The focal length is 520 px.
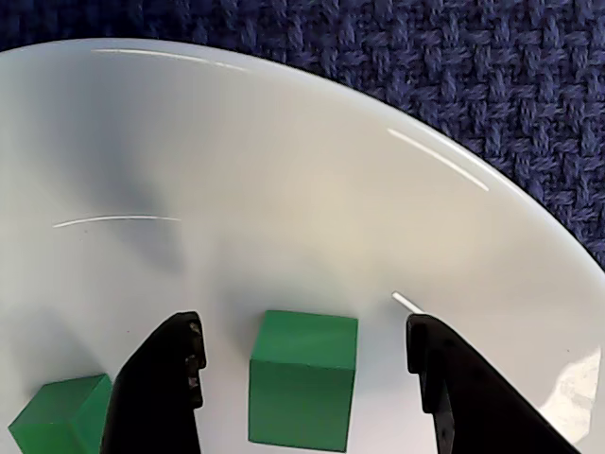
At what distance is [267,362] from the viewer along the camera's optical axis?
94 mm

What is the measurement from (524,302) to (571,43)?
0.055m

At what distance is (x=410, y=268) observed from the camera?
105 mm

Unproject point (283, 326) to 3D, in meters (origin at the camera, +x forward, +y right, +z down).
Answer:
(0.105, -0.012, 0.021)

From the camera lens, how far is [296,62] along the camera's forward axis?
0.093 metres

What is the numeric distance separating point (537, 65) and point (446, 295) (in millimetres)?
51

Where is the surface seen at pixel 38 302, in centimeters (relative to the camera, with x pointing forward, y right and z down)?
(10.9, -7.7, 2.0)

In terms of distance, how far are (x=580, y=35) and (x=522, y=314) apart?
0.060 meters

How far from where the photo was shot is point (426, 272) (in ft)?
0.345

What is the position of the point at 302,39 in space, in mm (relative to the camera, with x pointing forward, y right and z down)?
(92, -7, -35)

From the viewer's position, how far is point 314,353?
0.097m

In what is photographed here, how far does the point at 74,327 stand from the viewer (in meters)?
0.112

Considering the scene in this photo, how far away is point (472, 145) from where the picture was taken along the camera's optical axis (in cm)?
9.7

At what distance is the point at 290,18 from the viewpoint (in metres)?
0.091

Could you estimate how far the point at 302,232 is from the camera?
10.6cm

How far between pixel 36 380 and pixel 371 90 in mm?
116

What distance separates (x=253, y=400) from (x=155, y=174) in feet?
0.166
